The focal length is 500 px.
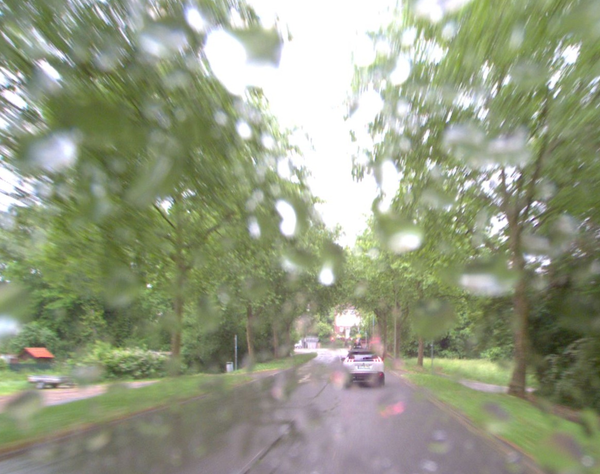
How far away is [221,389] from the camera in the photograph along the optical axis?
743 inches

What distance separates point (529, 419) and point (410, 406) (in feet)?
13.7

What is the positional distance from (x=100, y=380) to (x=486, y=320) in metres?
27.8

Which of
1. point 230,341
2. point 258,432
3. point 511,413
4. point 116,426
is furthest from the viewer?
point 230,341

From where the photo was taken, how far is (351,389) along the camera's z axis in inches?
706

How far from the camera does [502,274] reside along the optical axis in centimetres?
2541

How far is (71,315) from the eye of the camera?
66404 millimetres

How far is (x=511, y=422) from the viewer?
840 centimetres

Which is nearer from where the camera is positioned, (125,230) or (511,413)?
(511,413)

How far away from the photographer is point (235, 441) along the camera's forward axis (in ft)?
25.8

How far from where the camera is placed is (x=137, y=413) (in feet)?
38.7

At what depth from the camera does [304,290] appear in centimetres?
4537

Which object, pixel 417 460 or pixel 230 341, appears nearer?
pixel 417 460

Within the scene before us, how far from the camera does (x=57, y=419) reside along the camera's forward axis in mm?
9669

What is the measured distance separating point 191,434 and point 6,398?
2281cm

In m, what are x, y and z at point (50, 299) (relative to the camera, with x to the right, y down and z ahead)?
(-31.05, 8.29, 66.99)

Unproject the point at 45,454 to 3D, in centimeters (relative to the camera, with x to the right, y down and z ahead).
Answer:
(-434, 369, 857)

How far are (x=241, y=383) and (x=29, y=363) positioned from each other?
2602 cm

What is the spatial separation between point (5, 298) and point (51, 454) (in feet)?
237

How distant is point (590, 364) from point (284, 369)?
70.6 ft

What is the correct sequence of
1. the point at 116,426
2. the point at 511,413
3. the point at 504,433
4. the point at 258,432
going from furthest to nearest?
the point at 116,426
the point at 511,413
the point at 258,432
the point at 504,433

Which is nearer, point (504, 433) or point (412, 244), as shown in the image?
point (504, 433)

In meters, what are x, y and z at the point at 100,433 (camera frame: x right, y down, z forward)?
(-4.08, 3.97, 10.22)
